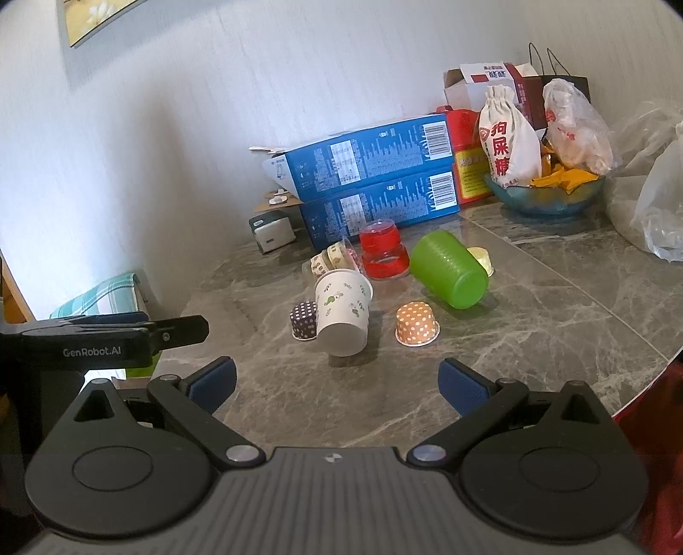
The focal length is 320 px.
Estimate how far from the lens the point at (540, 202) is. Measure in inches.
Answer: Its depth is about 17 inches.
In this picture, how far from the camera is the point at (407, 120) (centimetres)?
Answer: Roughly 52 centimetres from the viewpoint.
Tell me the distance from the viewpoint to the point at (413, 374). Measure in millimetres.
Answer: 291 millimetres or so.
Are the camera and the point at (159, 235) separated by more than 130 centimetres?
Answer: no
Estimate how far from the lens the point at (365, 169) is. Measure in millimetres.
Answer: Its depth is about 557 millimetres.
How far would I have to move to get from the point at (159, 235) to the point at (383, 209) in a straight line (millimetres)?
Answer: Around 645 millimetres, point to point.
